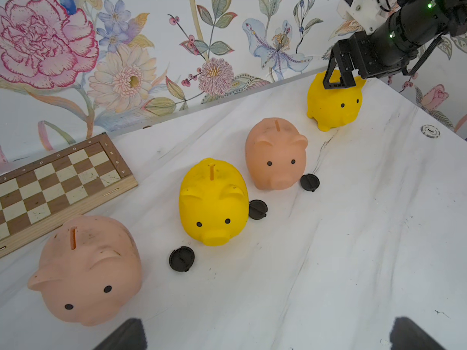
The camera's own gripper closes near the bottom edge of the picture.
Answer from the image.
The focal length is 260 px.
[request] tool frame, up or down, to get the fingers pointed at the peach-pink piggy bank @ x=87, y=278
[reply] down
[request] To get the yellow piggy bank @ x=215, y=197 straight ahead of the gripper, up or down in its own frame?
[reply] down
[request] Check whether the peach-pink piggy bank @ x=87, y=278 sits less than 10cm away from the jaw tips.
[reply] No.
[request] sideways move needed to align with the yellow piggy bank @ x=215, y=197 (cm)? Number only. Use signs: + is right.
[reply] -6.8
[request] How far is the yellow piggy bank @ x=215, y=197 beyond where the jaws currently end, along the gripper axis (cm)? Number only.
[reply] 22.3
